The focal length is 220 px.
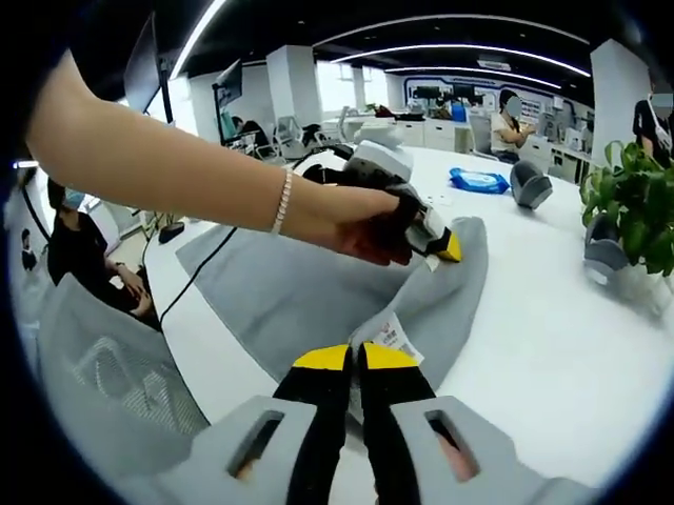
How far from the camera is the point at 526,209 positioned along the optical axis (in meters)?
0.431

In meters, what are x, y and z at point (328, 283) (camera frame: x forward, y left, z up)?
(0.315, 0.029, -0.054)

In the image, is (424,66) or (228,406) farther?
(424,66)

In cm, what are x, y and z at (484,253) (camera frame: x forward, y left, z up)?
(28.6, -20.1, -1.1)

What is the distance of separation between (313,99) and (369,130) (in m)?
4.996

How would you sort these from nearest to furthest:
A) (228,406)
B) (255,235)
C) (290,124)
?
(228,406) < (255,235) < (290,124)

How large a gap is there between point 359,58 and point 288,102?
318.9 centimetres

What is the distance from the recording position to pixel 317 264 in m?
0.352

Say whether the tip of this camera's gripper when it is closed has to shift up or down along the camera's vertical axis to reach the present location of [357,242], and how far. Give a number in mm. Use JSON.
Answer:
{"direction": "up", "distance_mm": 59}

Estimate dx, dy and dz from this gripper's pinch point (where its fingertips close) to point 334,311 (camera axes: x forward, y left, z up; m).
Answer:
(0.144, 0.029, -0.028)

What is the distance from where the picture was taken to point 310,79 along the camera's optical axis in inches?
149.45

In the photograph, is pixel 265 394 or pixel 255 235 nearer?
pixel 265 394

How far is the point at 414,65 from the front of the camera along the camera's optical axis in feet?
16.566

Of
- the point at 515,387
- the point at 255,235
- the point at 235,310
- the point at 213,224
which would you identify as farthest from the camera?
the point at 213,224

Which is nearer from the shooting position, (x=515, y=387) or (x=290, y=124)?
(x=515, y=387)

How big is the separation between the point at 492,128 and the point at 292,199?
2.207 m

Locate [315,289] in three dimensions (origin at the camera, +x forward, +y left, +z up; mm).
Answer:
(307, 47, -62)

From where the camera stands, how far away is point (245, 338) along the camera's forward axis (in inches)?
9.66

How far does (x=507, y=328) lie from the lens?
209mm

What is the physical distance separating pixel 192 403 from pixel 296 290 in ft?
0.722

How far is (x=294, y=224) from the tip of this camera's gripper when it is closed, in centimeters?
9.7

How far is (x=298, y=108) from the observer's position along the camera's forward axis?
3888mm

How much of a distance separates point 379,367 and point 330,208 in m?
0.125

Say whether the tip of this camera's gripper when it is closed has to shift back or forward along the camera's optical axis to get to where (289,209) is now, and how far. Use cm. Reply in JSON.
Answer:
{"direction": "forward", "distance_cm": 3.1}

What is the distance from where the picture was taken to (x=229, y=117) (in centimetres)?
150.9

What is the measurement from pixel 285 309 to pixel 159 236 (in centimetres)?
54.6

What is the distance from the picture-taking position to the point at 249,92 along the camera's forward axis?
12.223 ft
